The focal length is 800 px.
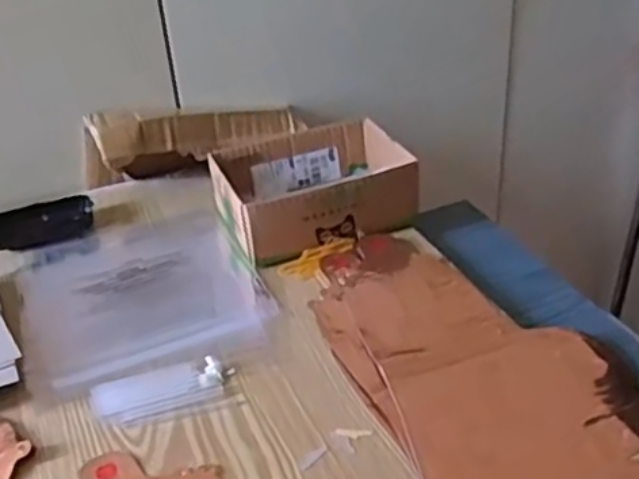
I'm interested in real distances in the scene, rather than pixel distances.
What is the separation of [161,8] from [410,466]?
23.05 inches

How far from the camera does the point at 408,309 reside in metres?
0.697

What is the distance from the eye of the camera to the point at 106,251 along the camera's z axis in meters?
0.843

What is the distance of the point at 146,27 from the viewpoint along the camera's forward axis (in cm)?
89.4

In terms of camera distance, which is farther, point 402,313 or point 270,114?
point 270,114

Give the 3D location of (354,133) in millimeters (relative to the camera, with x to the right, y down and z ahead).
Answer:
(39, -121, 904)

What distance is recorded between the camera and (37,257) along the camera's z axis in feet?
2.723

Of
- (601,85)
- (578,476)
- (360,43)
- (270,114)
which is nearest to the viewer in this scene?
(578,476)

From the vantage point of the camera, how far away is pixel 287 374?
651 millimetres

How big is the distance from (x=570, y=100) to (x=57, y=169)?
2.927 feet

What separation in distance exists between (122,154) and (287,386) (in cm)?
37.1

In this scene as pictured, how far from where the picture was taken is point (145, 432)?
605mm

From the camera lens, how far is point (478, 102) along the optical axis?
1136 millimetres

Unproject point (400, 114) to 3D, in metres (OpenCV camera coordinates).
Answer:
(0.115, -0.179, 1.136)

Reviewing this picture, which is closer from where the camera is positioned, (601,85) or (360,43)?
(360,43)

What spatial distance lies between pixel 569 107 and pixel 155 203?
0.812 m

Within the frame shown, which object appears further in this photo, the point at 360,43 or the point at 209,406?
the point at 360,43

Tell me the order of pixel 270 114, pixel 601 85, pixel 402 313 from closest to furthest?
pixel 402 313, pixel 270 114, pixel 601 85

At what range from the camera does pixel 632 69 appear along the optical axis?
128.4cm

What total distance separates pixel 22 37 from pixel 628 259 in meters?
1.059

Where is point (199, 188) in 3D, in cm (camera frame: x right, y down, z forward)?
(-14.0, -5.9, 92.6)

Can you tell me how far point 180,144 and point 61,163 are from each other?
14.0 cm

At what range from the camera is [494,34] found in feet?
3.555
